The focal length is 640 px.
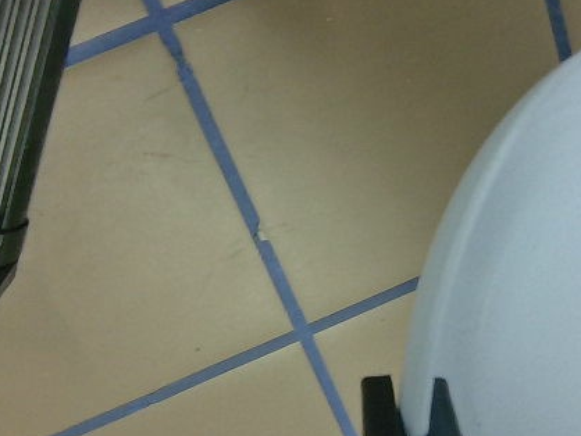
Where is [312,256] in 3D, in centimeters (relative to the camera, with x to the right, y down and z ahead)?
(1.5, 2.7, 45.7)

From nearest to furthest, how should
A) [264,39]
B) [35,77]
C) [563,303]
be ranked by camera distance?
[563,303], [35,77], [264,39]

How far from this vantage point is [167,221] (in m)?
0.439

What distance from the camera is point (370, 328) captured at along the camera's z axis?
19.01 inches

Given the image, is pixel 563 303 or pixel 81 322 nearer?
pixel 563 303

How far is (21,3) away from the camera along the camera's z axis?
0.284 meters

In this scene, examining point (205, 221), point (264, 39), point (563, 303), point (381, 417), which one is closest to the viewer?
point (381, 417)

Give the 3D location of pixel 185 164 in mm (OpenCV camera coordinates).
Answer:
(-68, -35, 426)

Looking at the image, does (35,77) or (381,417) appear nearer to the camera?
(381,417)

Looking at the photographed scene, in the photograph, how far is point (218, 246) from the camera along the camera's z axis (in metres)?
0.449

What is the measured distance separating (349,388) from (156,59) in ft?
0.919

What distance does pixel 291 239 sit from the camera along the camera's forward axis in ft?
1.480

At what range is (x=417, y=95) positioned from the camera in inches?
16.55

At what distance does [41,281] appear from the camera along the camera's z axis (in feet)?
1.465

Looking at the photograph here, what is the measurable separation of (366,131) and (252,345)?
0.178 m

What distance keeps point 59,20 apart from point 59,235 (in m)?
0.181

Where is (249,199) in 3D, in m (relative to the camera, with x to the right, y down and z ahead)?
(-0.027, -0.013, 0.438)

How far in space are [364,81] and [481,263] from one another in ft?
0.810

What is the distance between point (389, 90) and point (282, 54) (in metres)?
0.074

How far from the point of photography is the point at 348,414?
509 millimetres

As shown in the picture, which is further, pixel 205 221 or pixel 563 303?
pixel 205 221

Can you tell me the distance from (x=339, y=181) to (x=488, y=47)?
13.4cm

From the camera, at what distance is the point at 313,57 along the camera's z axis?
0.406 m
